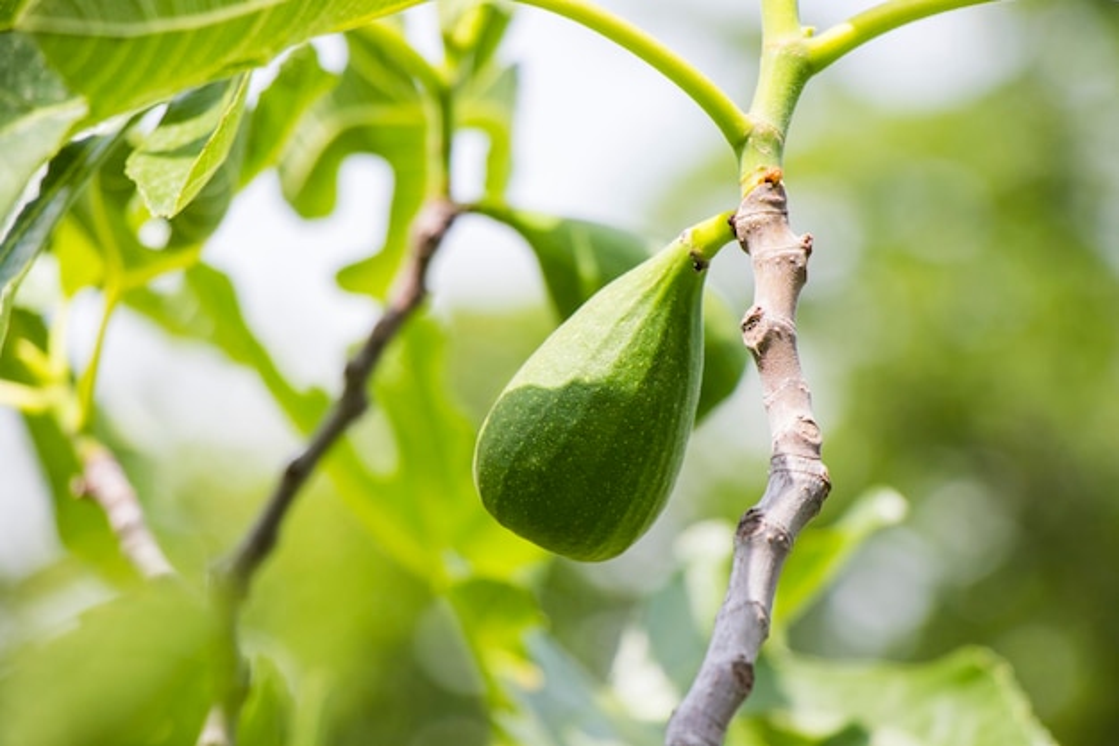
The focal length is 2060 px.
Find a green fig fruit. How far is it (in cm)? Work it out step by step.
Pixel: (599, 415)
Opposite edges: (531, 541), (689, 247)
Apparent size = √((689 − 531)² + (541 − 247)²) = 334 px
Actual size ≈ 5.7 cm
Depth = focal length × actual size ÷ apparent size = 2060 × 5.7 ÷ 334 = 35.2 cm
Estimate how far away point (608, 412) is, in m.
0.350
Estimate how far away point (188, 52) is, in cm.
33.1
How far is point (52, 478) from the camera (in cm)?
52.4
